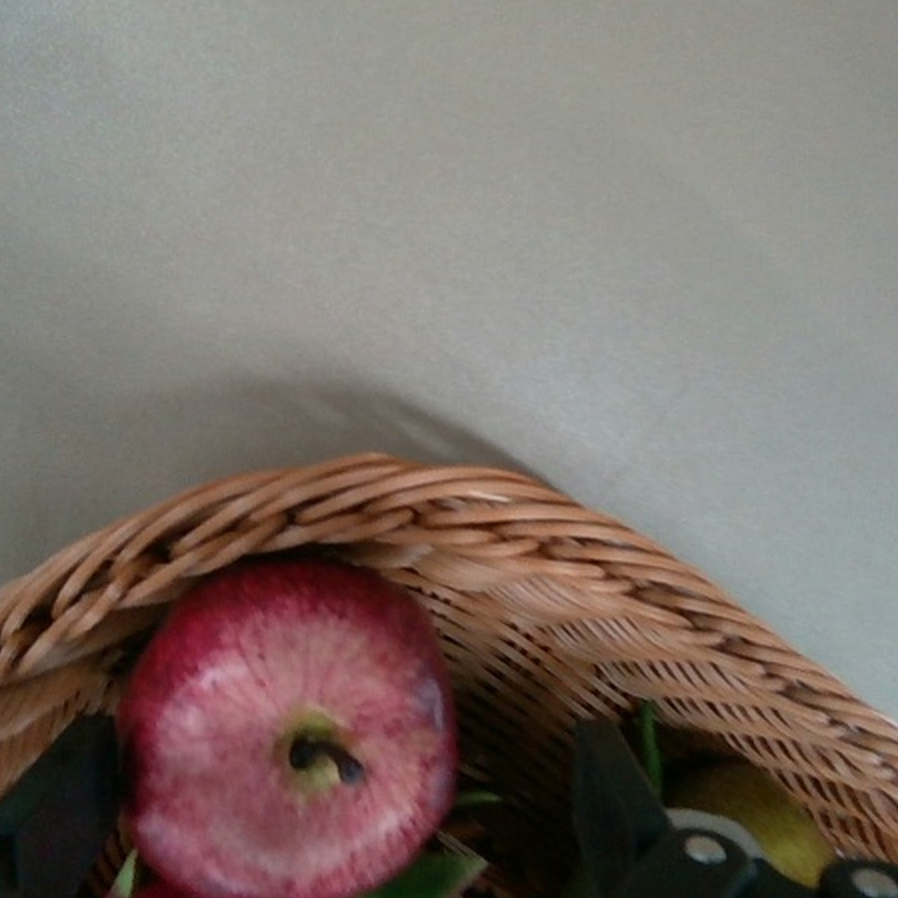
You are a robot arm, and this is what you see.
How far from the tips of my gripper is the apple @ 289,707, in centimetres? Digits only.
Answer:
3.2
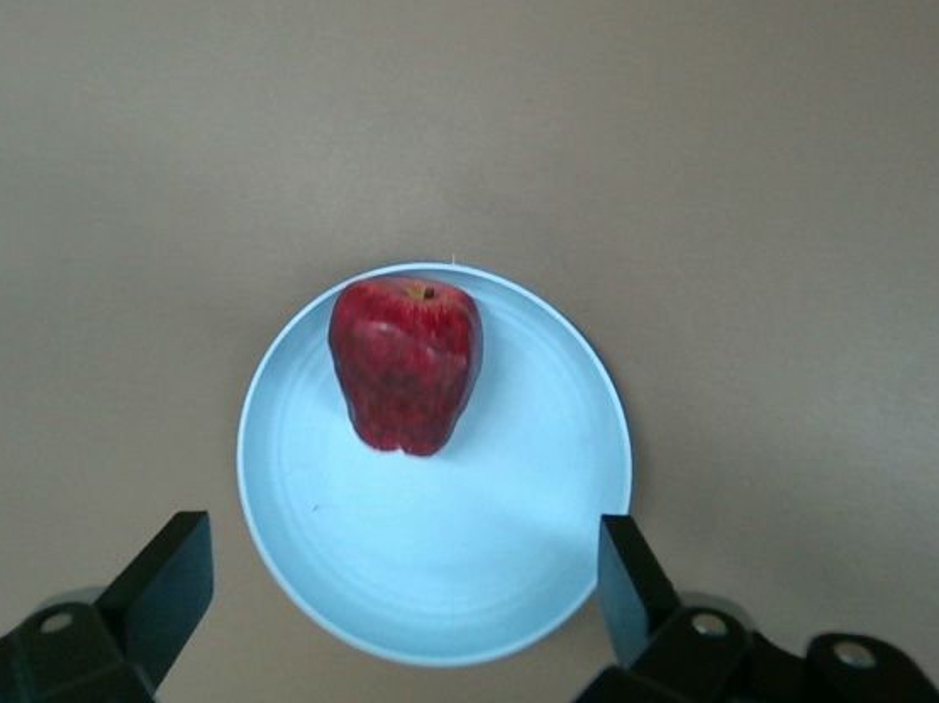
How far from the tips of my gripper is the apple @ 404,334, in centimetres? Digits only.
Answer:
11.9
